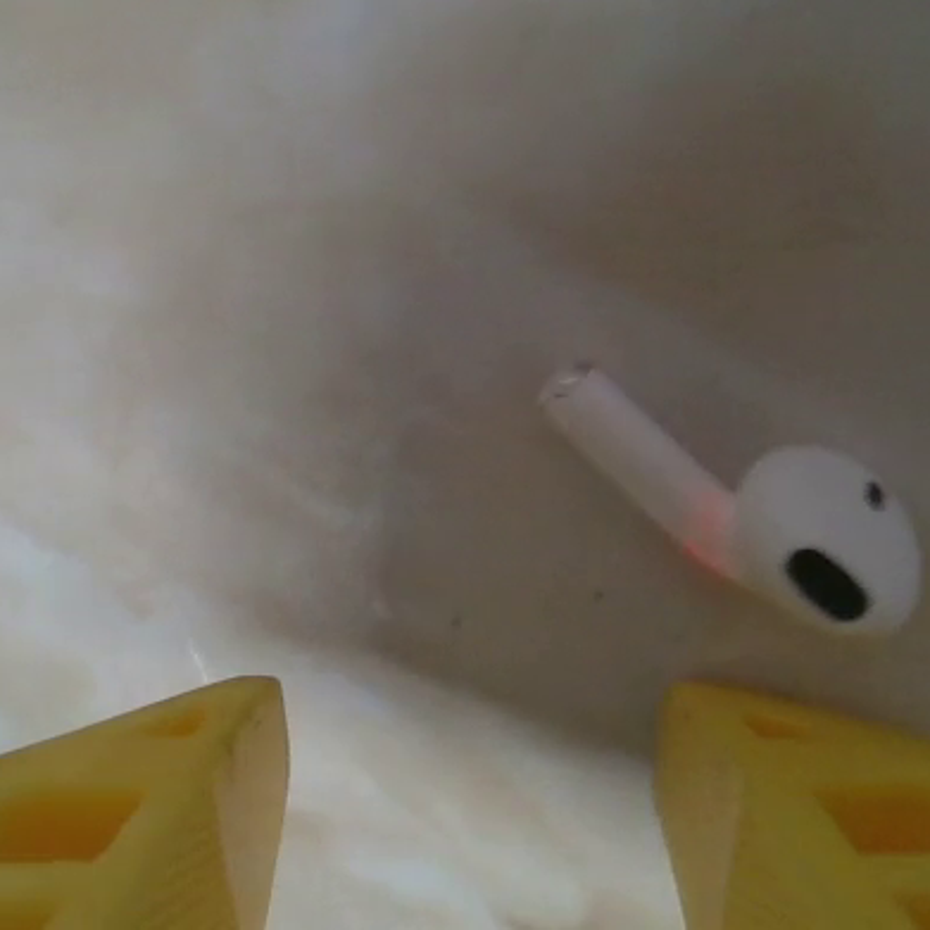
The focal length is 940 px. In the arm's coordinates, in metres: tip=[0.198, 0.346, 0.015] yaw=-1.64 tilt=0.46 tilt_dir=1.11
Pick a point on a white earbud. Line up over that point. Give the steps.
White earbud: at (814, 536)
Going straight down, the gripper lands at: (500, 693)
Gap right in the image ≈ 0.028 m
Gap up in the image ≈ 0.023 m
Image right, in the arm's axes = (cos(yaw), sin(yaw)) = (cos(-1.64), sin(-1.64)) = (-0.069, -0.998)
Image up, in the arm's axes = (-sin(yaw), cos(yaw)) = (0.998, -0.069)
Move = gap right × image right + gap up × image up = 0.028 × (-0.069, -0.998) + 0.023 × (0.998, -0.069) = (0.021, -0.030) m
Goal = tip + move = (0.198, 0.346) + (0.021, -0.030) = (0.219, 0.316) m
Distance to move = √(0.021² + (-0.030)²) = 0.037 m
Lined up already (within 0.02 m)? 0.037 ≥ 0.02, so no
